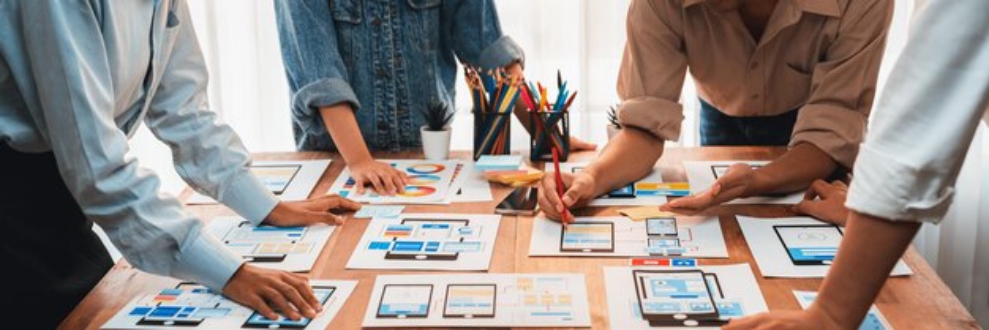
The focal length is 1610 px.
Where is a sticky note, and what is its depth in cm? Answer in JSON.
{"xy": [645, 213], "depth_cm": 251.2}
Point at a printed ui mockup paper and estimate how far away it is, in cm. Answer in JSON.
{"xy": [629, 237], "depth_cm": 241.3}
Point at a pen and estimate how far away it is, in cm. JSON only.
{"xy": [560, 187], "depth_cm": 253.6}
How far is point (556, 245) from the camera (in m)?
2.389
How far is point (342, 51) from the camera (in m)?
2.933
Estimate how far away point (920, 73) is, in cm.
181.6
